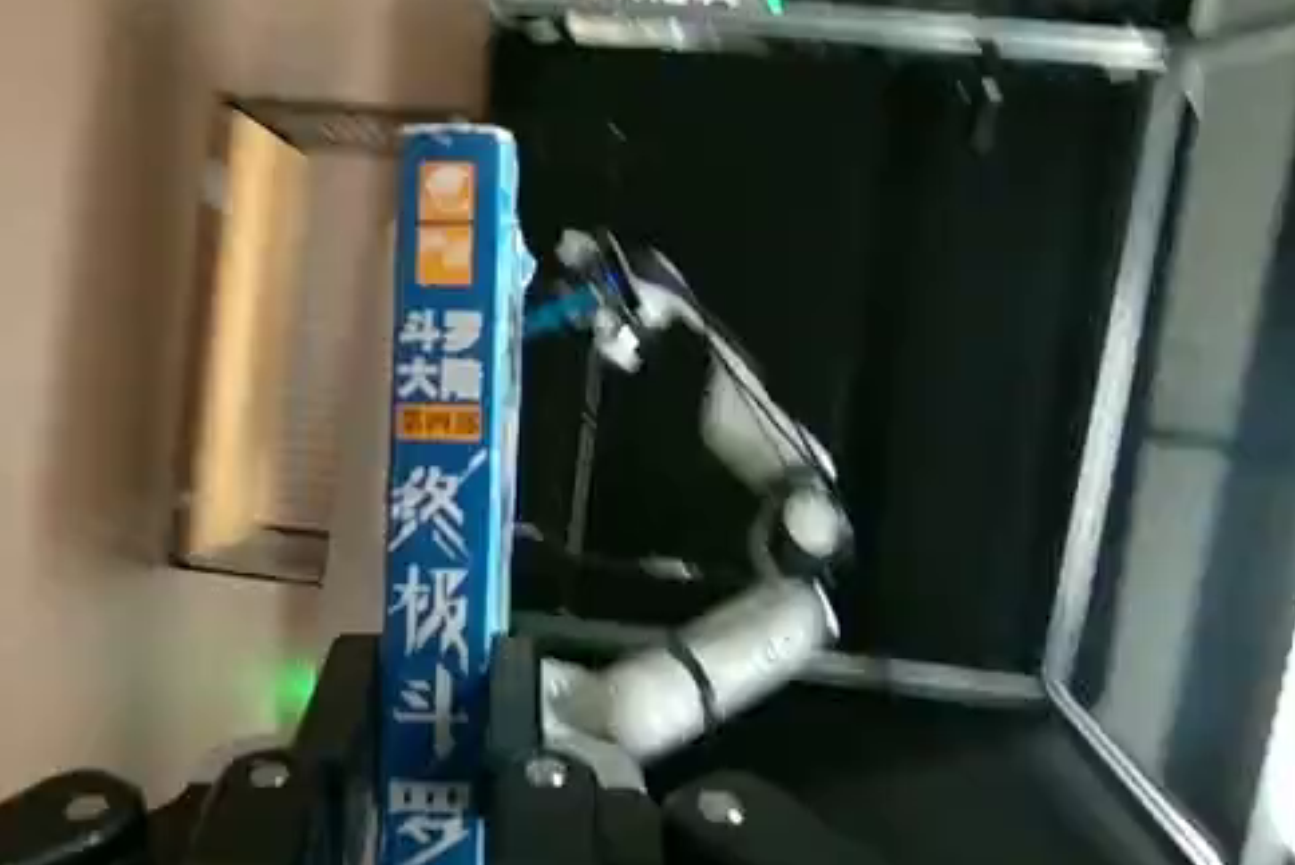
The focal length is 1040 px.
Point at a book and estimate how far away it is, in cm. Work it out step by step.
Pixel: (450, 553)
Endpoints: (385, 550), (508, 554)
Apparent span = √((508 − 385)² + (554 − 550)²) = 123 px
Physical span ≈ 1.6 cm
Distance = focal length × physical span / apparent span = 1040 × 1.6 / 123 = 13.5 cm
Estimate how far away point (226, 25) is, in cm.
64.6
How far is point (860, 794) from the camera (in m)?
1.641
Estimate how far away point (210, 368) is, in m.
0.660
